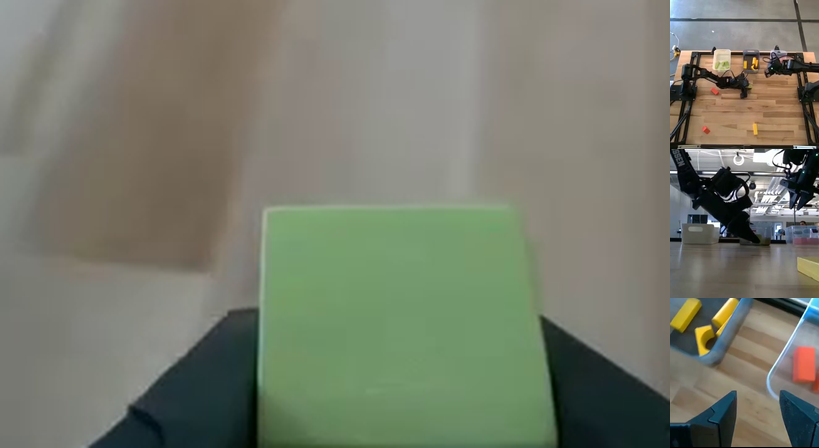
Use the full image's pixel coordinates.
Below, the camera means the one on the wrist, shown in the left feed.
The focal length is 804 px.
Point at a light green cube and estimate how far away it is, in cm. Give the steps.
Position in the image: (403, 352)
Endpoints: (258, 358), (547, 358)
Span in pixels = 547 − 258 = 289 px
True span ≈ 3.1 cm
Depth = focal length × true span / span in pixels = 804 × 3.1 / 289 = 8.6 cm
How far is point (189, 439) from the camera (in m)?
0.07
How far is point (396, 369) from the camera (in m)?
0.08
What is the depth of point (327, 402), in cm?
8.1
